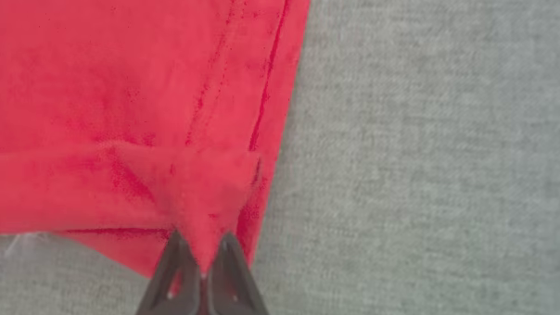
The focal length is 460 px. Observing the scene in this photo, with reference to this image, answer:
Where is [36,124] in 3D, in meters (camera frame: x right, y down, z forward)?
(-0.080, -0.012, 0.143)

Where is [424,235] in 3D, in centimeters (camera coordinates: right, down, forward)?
(3.6, 2.0, 12.3)

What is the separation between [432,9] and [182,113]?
7.5 cm

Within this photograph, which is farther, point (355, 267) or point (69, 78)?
point (69, 78)

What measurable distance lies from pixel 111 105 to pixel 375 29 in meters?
0.081

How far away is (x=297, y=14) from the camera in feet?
0.465

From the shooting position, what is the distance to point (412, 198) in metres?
0.126

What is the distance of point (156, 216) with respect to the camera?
121 millimetres

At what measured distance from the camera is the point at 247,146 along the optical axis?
0.129m

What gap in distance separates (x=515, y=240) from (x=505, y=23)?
58 millimetres

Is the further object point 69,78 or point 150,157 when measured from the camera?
point 69,78

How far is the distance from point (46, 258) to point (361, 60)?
0.366 feet

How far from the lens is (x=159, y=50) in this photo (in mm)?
142

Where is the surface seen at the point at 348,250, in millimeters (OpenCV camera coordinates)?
(18, 24, 124)

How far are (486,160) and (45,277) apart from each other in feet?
0.421

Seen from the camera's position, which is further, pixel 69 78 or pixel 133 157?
pixel 69 78

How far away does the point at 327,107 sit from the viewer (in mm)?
136

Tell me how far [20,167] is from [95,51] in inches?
1.80

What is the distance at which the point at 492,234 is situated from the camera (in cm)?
12.2

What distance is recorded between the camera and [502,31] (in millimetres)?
137

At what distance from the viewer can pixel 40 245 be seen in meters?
0.134
